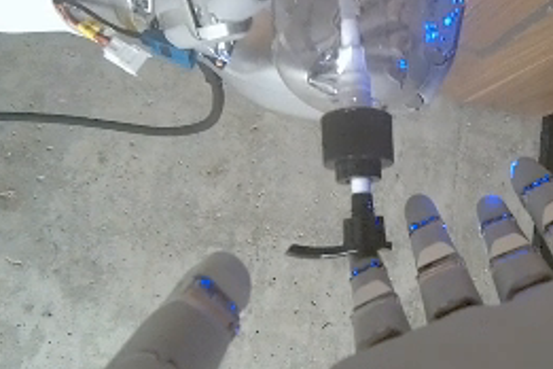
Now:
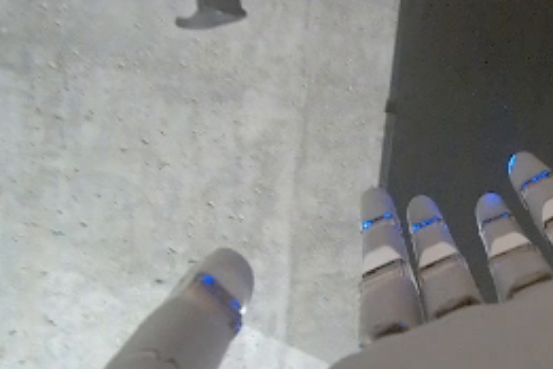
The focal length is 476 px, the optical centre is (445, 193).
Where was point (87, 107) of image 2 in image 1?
[272, 274]
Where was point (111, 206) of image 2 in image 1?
[282, 365]
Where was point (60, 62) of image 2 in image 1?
[255, 237]
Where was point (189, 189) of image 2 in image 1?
[348, 347]
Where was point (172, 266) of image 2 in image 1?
out of view
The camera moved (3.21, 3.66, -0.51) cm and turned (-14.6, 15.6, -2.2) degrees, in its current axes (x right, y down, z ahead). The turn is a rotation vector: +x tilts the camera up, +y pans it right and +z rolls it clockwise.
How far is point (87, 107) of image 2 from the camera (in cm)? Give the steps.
In image 1: (272, 274)
Lens distortion: small, but non-square pixels can throw off triangulation
Depth by eye: about 74.0 cm
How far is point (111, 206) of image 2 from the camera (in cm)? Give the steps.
In image 1: (282, 365)
Lens distortion: small, but non-square pixels can throw off triangulation
Depth by eye: about 77.5 cm
